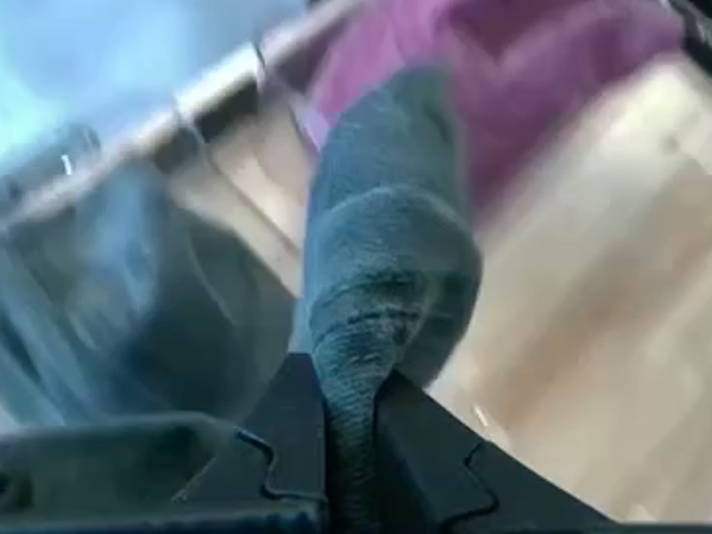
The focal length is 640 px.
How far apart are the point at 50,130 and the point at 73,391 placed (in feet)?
3.997

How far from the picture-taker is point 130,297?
0.894 ft

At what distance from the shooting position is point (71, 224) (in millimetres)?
295

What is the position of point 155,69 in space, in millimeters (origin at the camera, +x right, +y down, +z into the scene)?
(-458, -449, 1423)

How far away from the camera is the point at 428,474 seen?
0.068 meters

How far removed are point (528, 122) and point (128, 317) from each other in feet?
0.891

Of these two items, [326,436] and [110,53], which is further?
[110,53]

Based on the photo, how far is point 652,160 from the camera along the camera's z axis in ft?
1.789

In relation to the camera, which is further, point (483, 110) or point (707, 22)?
point (707, 22)

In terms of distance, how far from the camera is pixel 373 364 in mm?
94

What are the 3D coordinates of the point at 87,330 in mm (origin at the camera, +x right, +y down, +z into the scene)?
(-116, 27, 263)

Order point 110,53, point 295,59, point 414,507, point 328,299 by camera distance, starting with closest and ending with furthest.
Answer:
point 414,507
point 328,299
point 295,59
point 110,53

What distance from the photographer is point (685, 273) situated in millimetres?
509

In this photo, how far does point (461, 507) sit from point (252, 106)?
426mm

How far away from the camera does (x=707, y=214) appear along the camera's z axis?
538 mm

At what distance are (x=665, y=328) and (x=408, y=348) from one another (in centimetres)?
44.6

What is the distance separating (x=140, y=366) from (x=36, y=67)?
1334mm

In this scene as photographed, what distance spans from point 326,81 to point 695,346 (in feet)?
1.083

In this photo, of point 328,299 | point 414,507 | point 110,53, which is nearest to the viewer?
point 414,507

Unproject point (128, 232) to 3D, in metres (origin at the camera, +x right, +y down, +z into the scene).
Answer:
(-0.106, -0.016, 0.287)

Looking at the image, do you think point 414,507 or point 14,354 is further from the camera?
point 14,354

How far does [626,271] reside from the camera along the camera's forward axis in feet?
1.626

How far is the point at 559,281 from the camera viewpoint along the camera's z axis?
1.563ft
